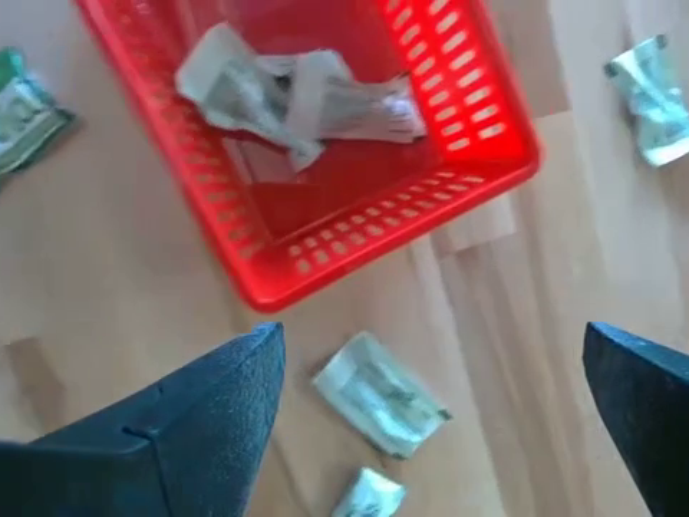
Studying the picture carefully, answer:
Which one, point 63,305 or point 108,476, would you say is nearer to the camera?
point 108,476

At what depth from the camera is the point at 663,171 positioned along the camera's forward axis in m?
0.231

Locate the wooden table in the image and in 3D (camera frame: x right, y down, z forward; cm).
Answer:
[75,273], at (-10.3, 0.6, 19.2)

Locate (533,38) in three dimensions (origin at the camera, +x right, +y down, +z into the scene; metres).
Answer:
(0.090, -0.105, 0.215)

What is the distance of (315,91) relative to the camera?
18.3 cm

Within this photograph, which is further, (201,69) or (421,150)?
(421,150)

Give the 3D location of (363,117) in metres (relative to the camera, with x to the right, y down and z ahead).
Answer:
(0.008, -0.057, 0.191)

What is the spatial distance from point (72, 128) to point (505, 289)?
0.195 metres

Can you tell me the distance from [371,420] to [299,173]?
113 mm

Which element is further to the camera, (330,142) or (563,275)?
(563,275)

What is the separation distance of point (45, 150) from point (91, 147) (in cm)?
1.5

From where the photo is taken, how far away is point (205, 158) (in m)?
0.171

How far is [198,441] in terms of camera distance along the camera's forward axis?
0.072m

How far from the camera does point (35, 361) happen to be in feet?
0.630

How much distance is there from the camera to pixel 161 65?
174 mm

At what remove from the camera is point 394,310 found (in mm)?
213

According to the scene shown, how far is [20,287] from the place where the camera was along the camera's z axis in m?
0.189

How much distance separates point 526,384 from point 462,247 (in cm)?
7.8

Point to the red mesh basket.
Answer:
(468, 122)
